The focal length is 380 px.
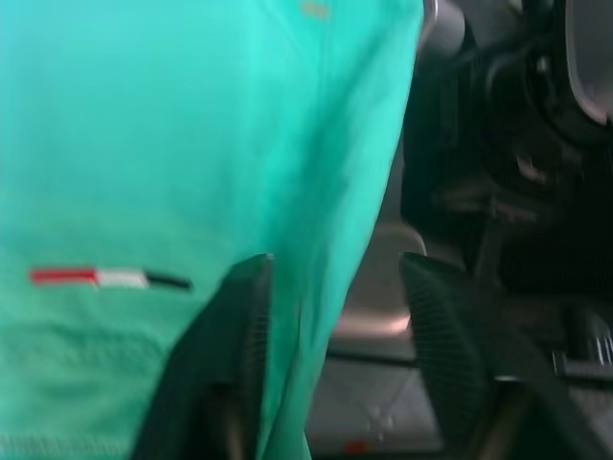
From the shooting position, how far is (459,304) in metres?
0.074

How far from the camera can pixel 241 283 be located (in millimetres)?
81

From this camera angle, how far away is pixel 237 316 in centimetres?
7.2

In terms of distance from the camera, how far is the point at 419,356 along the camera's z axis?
0.092 m

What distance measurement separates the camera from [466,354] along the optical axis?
0.215 ft

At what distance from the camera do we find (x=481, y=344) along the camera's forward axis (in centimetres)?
6.5
